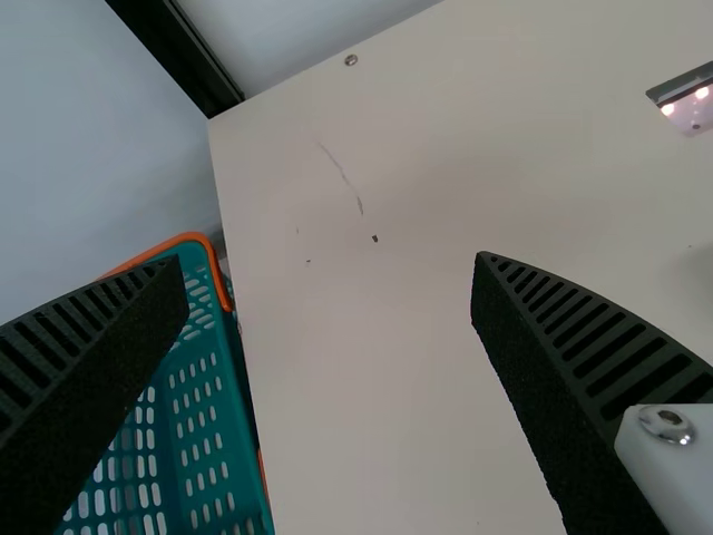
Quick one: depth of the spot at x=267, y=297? 35.5cm from the camera.
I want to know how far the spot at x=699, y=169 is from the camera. The camera is 29.1cm from the spot at x=699, y=169.
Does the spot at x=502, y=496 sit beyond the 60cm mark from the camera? no
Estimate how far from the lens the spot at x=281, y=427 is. Depth: 30.9cm.
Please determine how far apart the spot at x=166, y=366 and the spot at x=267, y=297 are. About 35.9cm.
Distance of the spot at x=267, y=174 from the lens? 40.9cm from the camera.
